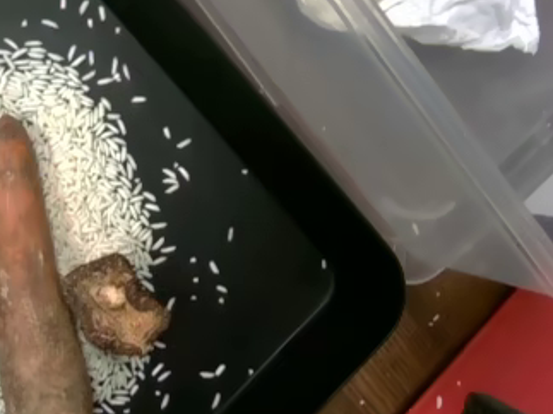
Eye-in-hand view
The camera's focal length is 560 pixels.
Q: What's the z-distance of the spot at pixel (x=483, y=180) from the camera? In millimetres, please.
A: Estimated at 170mm.
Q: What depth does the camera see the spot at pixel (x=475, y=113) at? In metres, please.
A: 0.288m or so.
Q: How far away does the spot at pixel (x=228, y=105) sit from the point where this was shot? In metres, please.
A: Somewhere near 0.227m.
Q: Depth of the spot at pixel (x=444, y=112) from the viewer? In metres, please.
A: Estimated at 0.165m.
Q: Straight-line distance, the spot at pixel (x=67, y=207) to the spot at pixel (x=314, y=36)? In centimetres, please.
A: It comes to 13.0cm.
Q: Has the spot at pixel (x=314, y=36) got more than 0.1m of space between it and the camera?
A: yep
